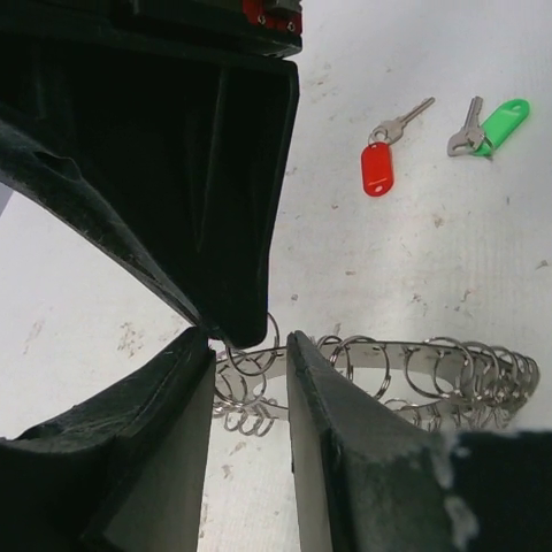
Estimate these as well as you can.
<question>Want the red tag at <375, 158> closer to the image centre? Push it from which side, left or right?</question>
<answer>Right</answer>
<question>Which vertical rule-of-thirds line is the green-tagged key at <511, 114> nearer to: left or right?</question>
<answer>Right</answer>
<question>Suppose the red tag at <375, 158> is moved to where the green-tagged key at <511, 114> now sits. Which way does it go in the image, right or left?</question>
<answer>Right</answer>
